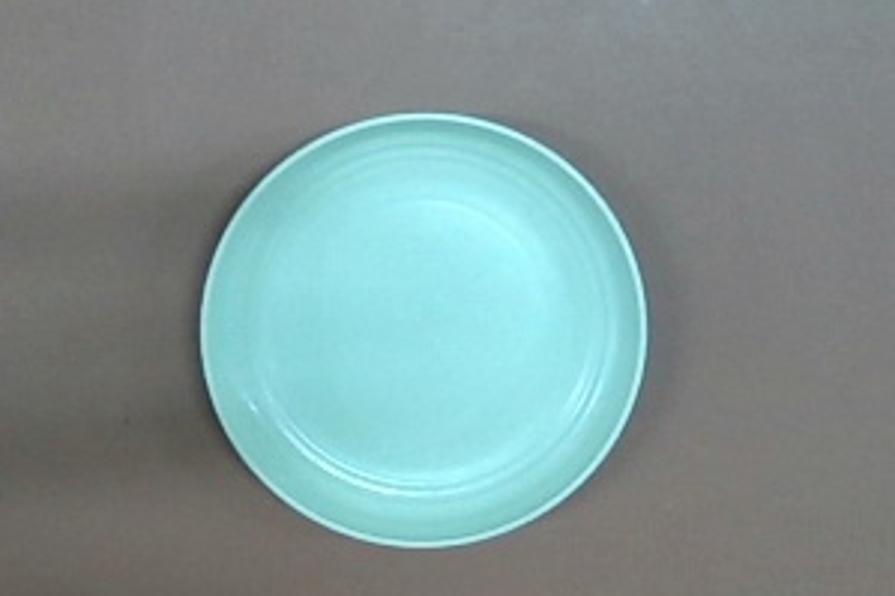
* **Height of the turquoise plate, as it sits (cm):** 1.7
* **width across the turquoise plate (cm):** 19.9
